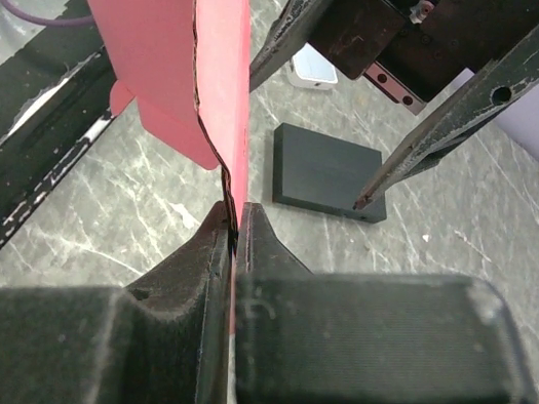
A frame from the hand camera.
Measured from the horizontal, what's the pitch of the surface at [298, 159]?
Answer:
Roughly 0°
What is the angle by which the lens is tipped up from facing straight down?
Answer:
Roughly 34°
